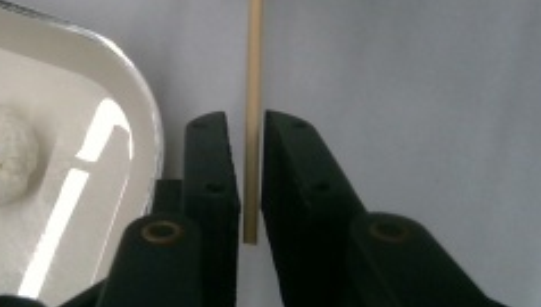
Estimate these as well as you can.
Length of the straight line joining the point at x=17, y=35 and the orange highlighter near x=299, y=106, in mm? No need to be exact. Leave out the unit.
not found
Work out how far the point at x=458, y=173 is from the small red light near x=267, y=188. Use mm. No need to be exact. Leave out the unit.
can't see any small red light
